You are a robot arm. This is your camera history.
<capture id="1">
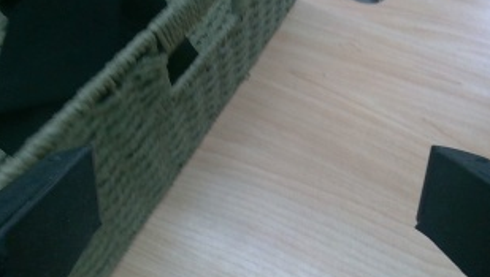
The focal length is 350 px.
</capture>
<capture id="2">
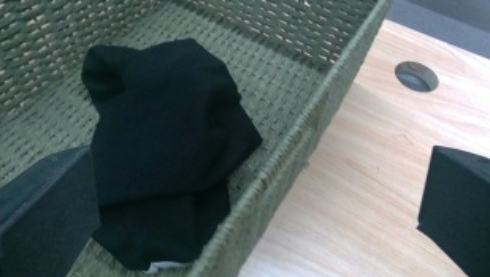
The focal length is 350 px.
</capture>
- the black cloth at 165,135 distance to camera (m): 0.25
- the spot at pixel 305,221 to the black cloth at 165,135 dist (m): 0.14
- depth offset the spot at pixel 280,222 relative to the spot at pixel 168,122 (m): 0.04
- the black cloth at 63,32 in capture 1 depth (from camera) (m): 0.22
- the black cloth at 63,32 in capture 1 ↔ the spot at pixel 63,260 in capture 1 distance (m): 0.20
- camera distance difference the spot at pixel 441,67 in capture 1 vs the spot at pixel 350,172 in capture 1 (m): 0.07
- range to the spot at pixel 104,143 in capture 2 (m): 0.25
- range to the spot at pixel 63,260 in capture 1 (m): 0.07
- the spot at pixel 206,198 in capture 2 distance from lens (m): 0.26
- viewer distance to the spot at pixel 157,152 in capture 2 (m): 0.24
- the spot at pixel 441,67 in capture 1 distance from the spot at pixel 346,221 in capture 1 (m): 0.19
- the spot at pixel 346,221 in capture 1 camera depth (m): 0.24
